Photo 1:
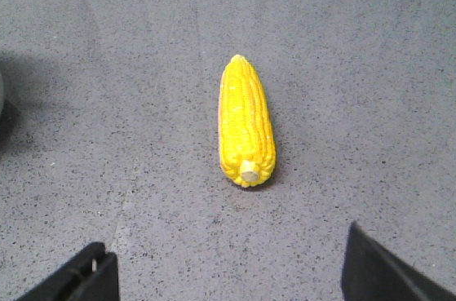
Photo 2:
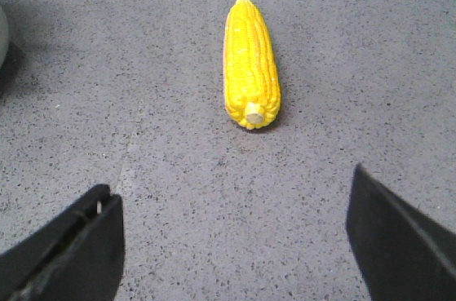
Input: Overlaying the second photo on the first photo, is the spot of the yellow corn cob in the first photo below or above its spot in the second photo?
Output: below
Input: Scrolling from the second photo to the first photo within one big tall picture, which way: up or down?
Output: up
